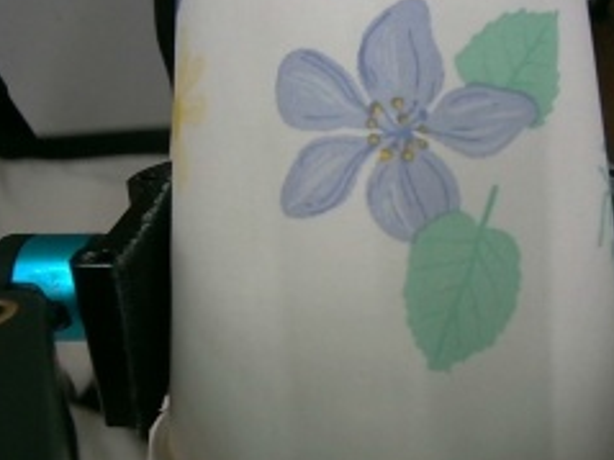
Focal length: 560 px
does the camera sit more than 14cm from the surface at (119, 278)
no
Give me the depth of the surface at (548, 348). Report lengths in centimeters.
around 6.1cm
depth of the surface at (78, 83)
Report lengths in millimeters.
around 1011mm
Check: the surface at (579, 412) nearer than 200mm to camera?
yes
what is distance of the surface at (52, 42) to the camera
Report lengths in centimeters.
around 107.4cm
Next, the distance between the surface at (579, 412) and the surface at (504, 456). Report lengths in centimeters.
around 1.1cm
